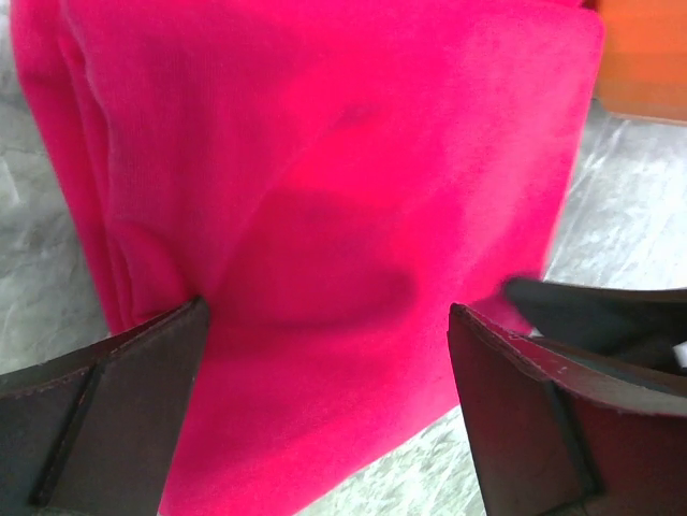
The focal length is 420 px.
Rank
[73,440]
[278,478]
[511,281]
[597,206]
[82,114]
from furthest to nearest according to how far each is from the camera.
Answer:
1. [597,206]
2. [511,281]
3. [278,478]
4. [82,114]
5. [73,440]

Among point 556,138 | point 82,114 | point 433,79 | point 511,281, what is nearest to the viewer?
point 82,114

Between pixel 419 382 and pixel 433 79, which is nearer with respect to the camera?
pixel 433 79

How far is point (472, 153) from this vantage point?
0.184 meters

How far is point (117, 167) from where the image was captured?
113 millimetres

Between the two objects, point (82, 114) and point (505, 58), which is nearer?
point (82, 114)

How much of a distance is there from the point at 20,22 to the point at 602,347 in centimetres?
26.9

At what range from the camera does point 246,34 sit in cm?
11.8

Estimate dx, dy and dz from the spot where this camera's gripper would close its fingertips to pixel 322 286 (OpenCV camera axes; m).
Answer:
(-0.002, -0.008, 0.016)

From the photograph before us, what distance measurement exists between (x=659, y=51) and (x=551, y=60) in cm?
5.3

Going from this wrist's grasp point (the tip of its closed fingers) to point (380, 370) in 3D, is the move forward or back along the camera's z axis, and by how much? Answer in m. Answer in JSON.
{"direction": "forward", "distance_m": 0.046}

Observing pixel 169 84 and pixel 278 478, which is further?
pixel 278 478

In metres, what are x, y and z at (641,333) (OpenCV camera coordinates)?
(0.152, 0.037, 0.212)

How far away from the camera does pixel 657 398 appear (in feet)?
0.228

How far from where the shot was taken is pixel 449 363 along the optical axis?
22.5 centimetres

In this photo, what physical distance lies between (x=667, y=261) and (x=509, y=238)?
47.0 cm

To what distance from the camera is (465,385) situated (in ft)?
0.415

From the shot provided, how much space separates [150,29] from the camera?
107 millimetres

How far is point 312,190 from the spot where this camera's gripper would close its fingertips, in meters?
0.043

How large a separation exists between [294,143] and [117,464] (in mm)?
102

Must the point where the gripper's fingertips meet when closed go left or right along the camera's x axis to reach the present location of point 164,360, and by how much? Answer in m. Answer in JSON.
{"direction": "left", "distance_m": 0.043}

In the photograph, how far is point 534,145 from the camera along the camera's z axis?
8.10 inches

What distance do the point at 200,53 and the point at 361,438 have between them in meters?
0.177

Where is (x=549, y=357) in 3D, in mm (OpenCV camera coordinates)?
(47, 22, 94)

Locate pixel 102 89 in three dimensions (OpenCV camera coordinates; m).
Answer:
(-0.061, -0.043, 0.106)

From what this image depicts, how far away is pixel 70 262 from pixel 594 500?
0.461ft

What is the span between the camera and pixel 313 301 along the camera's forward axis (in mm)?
166
